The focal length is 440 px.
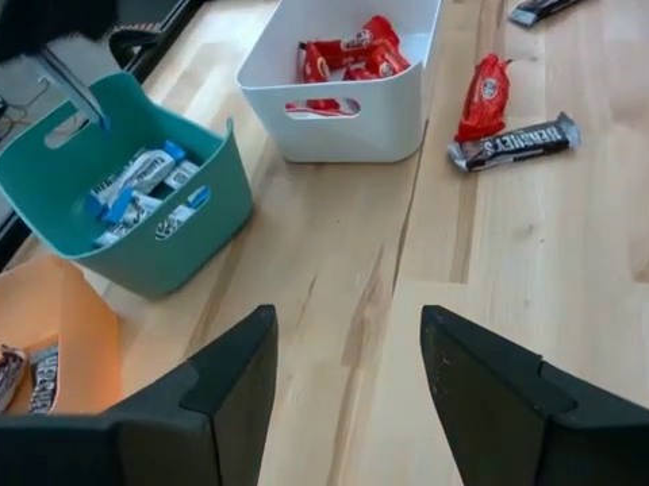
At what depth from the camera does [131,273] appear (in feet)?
0.929

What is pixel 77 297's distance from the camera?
0.905 ft

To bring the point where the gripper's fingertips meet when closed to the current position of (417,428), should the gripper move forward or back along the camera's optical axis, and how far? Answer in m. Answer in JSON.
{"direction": "forward", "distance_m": 0.120}

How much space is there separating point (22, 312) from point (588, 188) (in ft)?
1.324

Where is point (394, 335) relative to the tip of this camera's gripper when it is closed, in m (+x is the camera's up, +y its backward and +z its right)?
(-0.035, -0.154, 0.035)

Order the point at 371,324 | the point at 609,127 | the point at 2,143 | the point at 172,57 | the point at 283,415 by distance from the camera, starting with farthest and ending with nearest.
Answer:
the point at 2,143 > the point at 172,57 > the point at 609,127 > the point at 371,324 > the point at 283,415

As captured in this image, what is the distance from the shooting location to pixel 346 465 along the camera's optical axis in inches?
8.96

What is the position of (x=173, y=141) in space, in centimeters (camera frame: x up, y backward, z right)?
(9.5, -40.5, -14.1)

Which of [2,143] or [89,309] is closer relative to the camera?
[89,309]

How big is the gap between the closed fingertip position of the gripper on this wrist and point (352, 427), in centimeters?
15.2

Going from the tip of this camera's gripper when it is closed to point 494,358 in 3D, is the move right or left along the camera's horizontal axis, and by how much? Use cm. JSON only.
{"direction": "right", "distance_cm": 2.3}

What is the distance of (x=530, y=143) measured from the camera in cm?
31.2

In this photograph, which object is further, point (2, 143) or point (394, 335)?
point (2, 143)

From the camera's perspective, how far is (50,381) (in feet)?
0.944

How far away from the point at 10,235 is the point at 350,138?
0.331 m

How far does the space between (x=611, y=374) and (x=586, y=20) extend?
0.323m

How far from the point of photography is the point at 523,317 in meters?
0.251

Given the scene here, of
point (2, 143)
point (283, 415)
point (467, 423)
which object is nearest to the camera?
point (467, 423)

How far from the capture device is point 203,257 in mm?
321

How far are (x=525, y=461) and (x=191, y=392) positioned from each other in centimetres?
5.0

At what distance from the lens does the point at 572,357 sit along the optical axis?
232mm

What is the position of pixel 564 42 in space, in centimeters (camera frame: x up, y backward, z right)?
(17.3, -38.2, 20.6)

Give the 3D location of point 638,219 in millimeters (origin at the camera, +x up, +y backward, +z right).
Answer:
(14, -269, 190)

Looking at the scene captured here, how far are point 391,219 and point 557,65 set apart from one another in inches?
7.94

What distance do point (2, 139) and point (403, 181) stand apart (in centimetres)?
286.3

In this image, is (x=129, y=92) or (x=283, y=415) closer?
(x=283, y=415)

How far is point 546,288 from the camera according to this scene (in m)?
0.258
